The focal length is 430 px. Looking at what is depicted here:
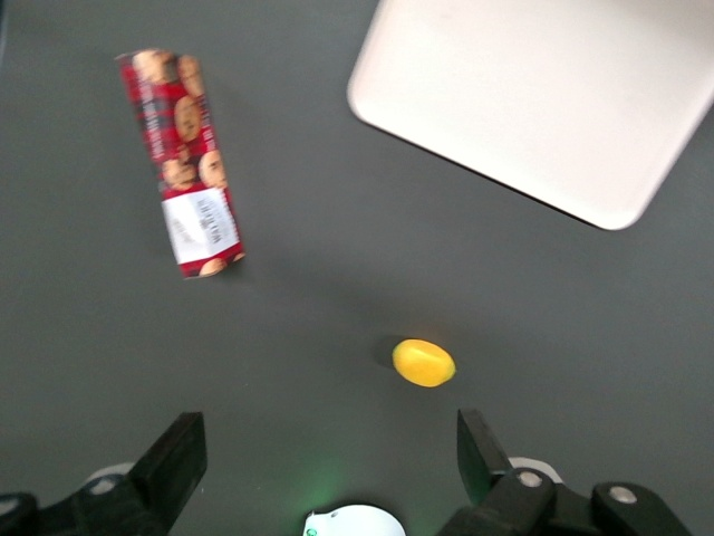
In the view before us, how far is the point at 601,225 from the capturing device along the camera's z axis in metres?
0.533

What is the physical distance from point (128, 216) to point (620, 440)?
2.461ft

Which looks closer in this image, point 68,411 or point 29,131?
point 29,131

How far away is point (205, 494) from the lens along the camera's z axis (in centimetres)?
69.0

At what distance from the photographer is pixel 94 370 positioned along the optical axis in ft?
2.068

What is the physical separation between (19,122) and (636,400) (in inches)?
34.83

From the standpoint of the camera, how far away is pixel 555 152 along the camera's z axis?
510mm

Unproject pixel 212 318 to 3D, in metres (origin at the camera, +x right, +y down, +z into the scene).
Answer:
(-0.204, 0.062, 0.597)

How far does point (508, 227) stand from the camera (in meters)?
0.539

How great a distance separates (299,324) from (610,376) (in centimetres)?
43.5

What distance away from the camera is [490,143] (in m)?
0.510

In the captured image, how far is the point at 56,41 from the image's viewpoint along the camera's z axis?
19.61 inches

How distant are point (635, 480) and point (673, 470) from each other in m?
0.054

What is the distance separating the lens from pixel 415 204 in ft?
1.761

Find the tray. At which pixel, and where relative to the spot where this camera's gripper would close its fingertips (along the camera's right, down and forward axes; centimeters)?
(536, 101), offset (21.4, -25.1, 33.1)

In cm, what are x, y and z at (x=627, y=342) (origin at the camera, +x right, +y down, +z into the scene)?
(35.9, 9.2, 57.7)

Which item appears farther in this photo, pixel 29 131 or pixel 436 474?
pixel 436 474

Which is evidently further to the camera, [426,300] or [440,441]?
[440,441]
